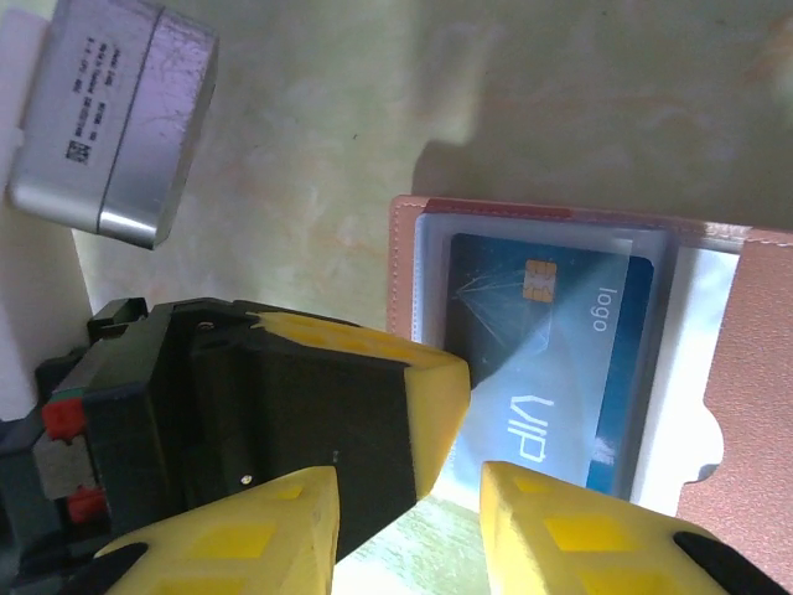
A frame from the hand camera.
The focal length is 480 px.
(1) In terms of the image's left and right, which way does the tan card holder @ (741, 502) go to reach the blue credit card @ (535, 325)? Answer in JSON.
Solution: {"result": "left"}
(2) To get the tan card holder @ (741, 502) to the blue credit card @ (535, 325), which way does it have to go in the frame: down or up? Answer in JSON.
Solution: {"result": "up"}
